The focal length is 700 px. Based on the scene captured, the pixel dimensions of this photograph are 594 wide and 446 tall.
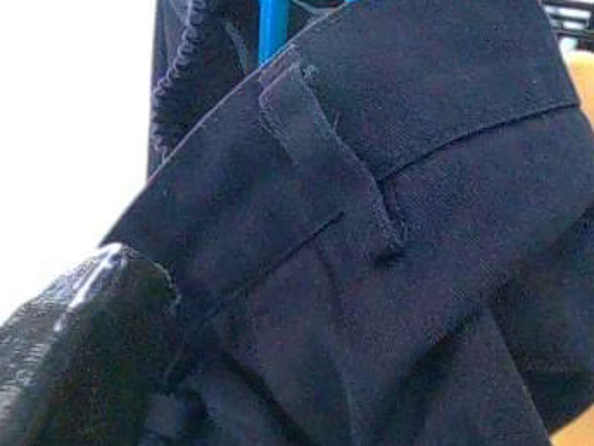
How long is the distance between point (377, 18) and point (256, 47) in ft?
0.31

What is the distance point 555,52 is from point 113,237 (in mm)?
89

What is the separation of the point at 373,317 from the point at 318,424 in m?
0.02

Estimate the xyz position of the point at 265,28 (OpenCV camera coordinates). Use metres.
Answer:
(-0.009, -0.054, 0.197)

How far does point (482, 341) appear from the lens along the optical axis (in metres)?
0.10

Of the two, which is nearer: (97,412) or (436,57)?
(97,412)

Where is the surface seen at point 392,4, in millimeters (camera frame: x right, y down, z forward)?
(16, -35, 113)

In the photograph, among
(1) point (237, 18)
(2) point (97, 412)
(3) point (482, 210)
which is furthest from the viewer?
(1) point (237, 18)

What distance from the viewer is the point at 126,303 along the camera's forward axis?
0.283 feet

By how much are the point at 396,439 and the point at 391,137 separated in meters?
0.05

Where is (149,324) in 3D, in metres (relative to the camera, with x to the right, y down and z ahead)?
(-0.020, 0.014, 0.097)

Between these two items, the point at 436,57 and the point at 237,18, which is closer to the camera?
the point at 436,57

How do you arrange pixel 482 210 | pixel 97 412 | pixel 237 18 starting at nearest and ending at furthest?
pixel 97 412, pixel 482 210, pixel 237 18

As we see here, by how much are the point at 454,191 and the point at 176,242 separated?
54 mm

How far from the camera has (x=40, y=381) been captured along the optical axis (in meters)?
0.07

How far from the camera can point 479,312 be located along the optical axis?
4.01 inches

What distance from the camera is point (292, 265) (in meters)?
0.12

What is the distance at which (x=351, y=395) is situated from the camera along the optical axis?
0.11 meters

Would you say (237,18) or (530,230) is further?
(237,18)

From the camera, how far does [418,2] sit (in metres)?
0.11

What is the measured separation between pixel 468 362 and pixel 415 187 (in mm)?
28

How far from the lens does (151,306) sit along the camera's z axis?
0.10 meters

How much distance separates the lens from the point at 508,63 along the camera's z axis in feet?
0.37
